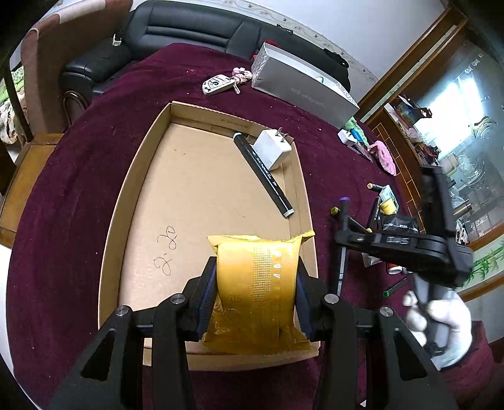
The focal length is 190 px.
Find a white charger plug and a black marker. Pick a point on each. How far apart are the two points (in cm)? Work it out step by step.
White charger plug: at (270, 148), depth ≈ 25.6 cm
Black marker: at (264, 173), depth ≈ 26.0 cm
Difference across the image ≈ 3.7 cm
Depth difference = 26.0 - 25.6 = 0.4 cm
Total distance = sqrt(difference across the image^2 + depth difference^2) = sqrt(3.7^2 + 0.4^2) = 3.7 cm
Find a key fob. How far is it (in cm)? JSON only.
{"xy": [217, 84], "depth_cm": 32.5}
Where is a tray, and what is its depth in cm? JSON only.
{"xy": [173, 200], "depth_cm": 20.4}
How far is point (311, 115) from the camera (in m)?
0.455
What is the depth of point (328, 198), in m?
0.328
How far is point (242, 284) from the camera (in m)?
0.100
